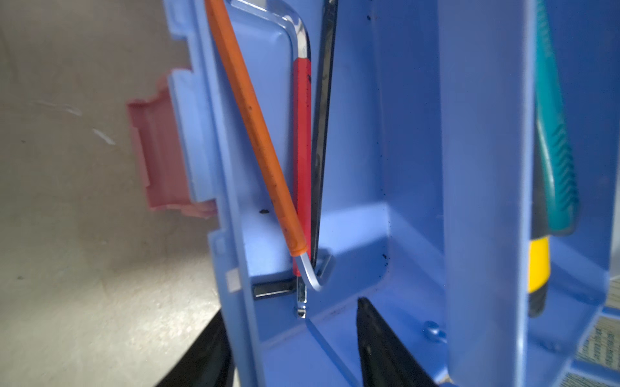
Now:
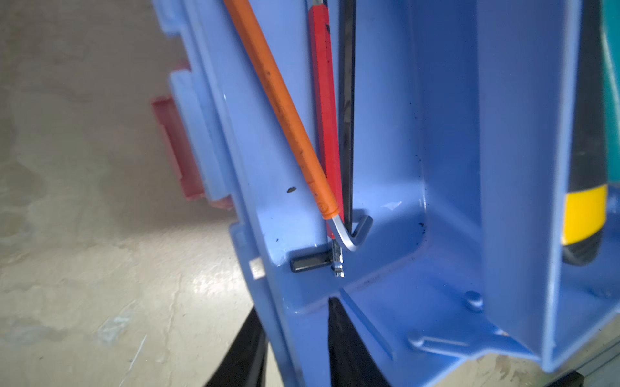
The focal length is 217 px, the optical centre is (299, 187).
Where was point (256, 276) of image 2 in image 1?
moved
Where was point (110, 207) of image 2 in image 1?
out of view
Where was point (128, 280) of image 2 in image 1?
out of view
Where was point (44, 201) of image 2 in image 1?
out of view
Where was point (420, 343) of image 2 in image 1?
out of view
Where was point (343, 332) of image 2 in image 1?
on the gripper
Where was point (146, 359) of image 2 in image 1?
out of view
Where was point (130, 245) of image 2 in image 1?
out of view
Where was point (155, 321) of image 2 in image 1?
out of view
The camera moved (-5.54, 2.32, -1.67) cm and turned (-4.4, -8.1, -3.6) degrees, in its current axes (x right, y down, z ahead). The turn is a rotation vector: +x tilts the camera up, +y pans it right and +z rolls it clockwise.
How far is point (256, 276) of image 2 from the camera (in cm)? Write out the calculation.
In image 1: it moved, so can't triangulate
Estimated depth ≈ 7.2 cm
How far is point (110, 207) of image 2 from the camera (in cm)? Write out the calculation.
In image 1: out of view, so can't triangulate
Estimated depth ≈ 11.6 cm
